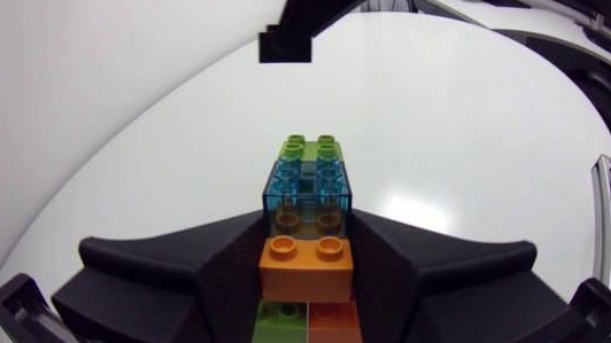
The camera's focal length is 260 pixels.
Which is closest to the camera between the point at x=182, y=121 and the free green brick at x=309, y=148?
Closer: the free green brick at x=309, y=148

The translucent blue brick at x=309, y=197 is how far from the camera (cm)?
Depth: 9.5 centimetres.

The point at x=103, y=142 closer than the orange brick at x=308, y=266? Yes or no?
no

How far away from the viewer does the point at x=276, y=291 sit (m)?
Close to 0.089 metres.

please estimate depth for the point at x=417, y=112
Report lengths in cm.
Close to 37.0 centimetres.

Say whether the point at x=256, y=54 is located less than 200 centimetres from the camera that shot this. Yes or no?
yes

